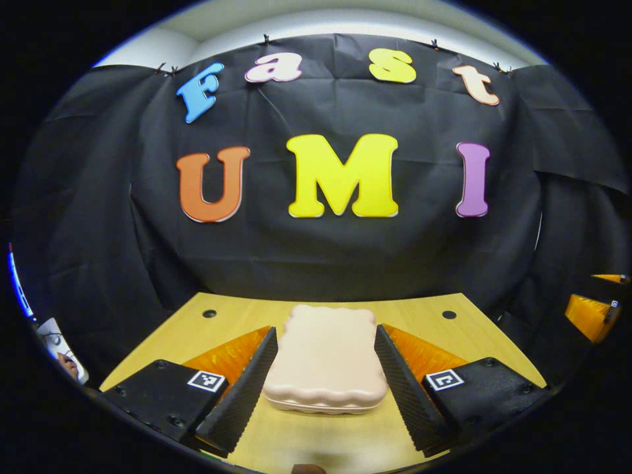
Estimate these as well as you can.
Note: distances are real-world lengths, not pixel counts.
distance from pixel column 393, row 141 to pixel column 216, row 229 is roughly 676 mm
The direct distance between pixel column 169, row 140 and pixel column 423, row 322 works out to 1225 mm.
Relative to the camera, pixel column 403, row 306 sits at a depth of 647 mm.
Straight-line distance, pixel column 496, row 155 to pixel column 403, row 306: 738 mm.
Pixel column 423, row 322 sits 544 mm from the camera.
The camera is separated from pixel column 169, row 140 by 634 mm.
The z-distance from the camera to pixel column 393, row 141 is 569 mm.
The camera sees pixel column 496, row 155 at a depth of 509 mm.
